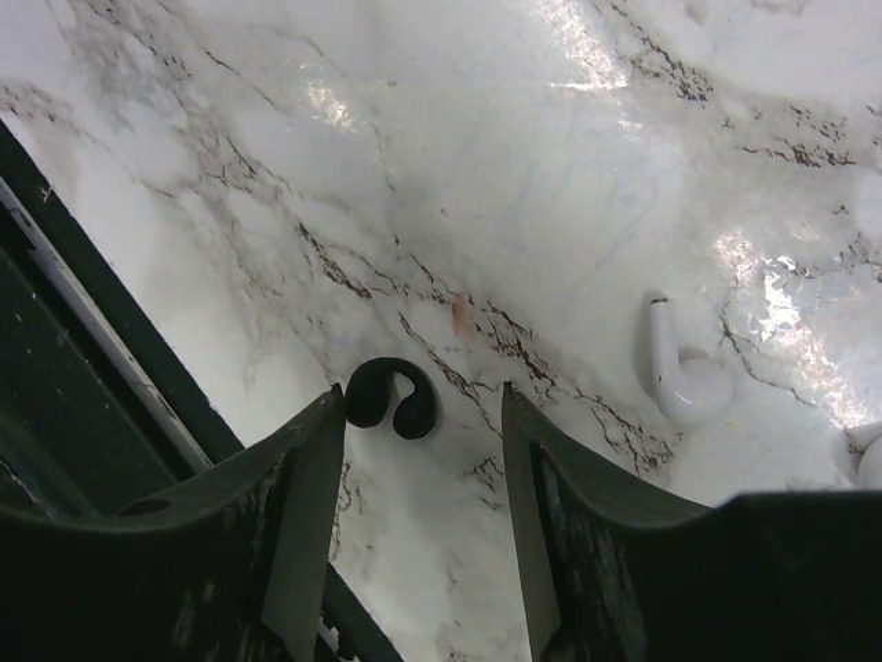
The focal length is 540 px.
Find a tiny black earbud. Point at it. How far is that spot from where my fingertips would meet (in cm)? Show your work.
Where the fingertips would meet: pixel (422, 405), depth ≈ 14.9 cm
Tiny black earbud: pixel (368, 389), depth ≈ 16.3 cm
Ahead = object depth - fingertip depth = 16.3 - 14.9 = 1.4 cm
Right of the fingertips ≈ -1.7 cm
Down from the fingertips ≈ -0.3 cm
Distance = √(ahead² + right² + down²) = √(1.4² + (-1.7)² + (-0.3)²) = 2.2 cm
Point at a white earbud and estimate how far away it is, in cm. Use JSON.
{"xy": [693, 389], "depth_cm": 13.3}
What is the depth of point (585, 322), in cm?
14.6
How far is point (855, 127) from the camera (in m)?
0.121
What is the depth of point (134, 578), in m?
0.050
